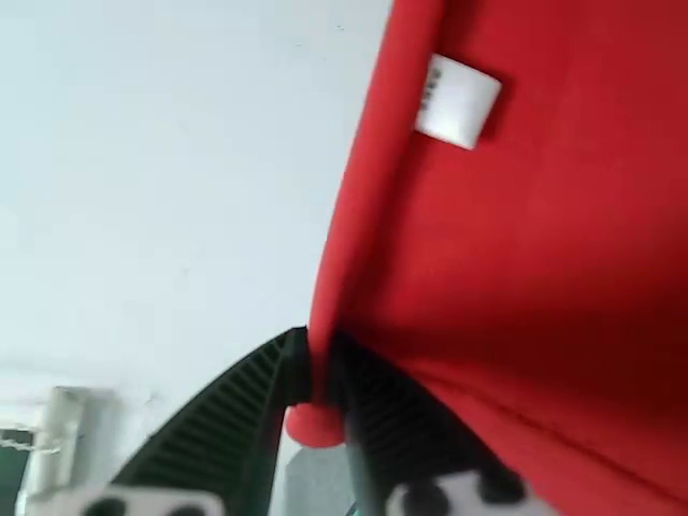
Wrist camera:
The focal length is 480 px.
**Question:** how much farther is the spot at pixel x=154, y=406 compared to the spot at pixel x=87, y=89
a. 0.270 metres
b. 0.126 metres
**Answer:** b.

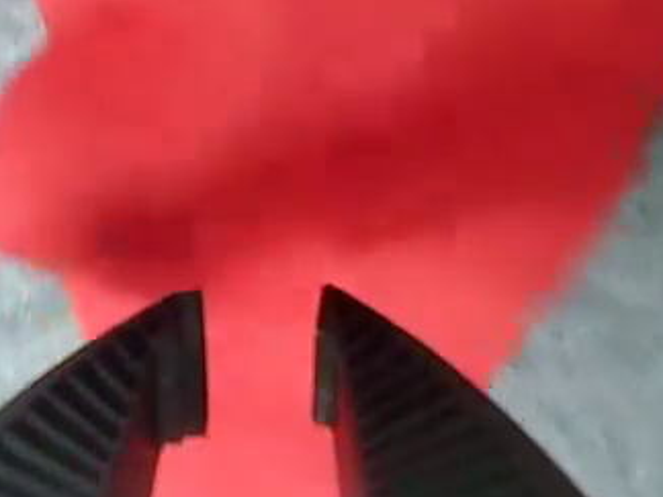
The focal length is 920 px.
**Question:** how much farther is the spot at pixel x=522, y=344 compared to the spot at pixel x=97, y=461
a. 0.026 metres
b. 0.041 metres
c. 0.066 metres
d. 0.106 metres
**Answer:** c.

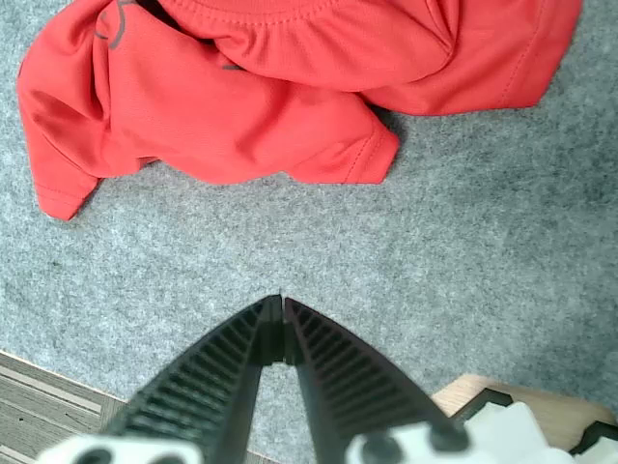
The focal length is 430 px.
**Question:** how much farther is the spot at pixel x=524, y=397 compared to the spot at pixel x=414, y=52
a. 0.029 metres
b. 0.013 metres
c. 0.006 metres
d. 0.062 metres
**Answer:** a.

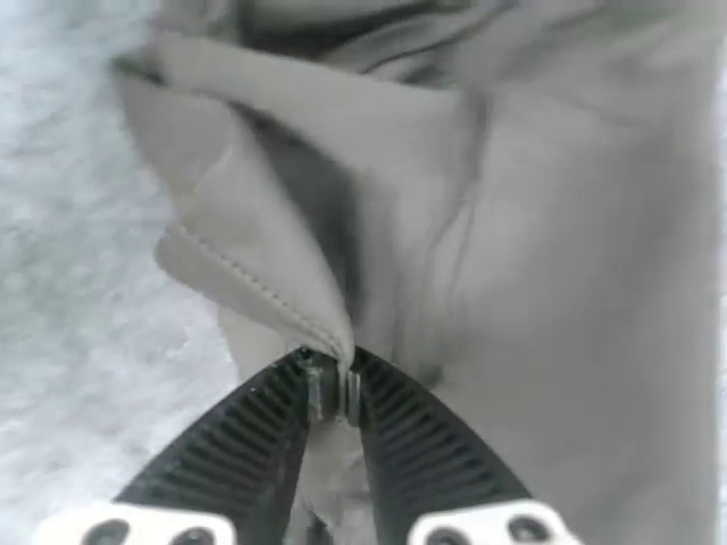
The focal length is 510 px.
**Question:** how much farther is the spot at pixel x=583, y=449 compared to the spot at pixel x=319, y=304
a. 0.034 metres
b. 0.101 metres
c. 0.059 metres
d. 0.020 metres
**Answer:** c.

